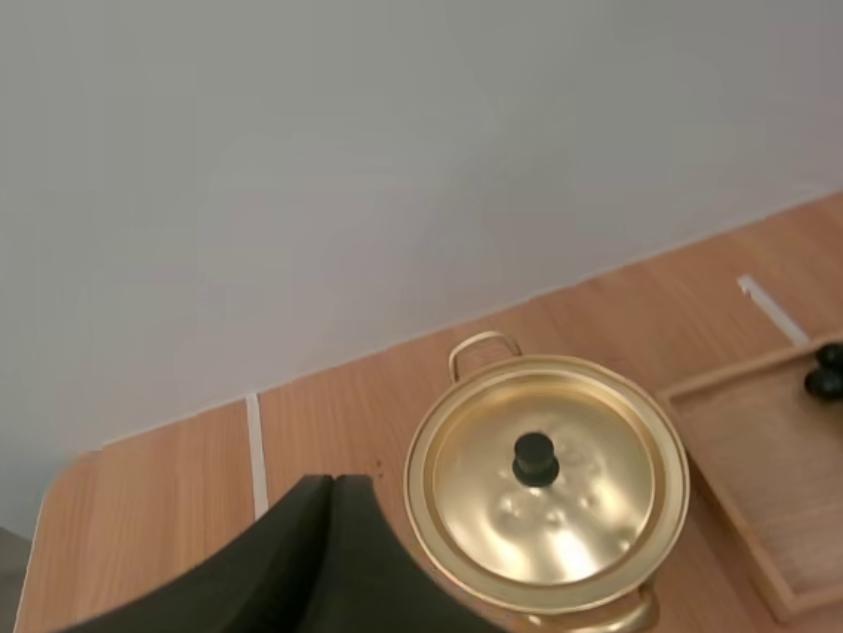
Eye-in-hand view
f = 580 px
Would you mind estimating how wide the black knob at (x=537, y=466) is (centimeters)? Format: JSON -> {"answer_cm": 2.4}
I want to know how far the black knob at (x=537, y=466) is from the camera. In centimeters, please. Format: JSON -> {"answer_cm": 33.2}
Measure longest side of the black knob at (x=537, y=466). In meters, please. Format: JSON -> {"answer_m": 0.033}
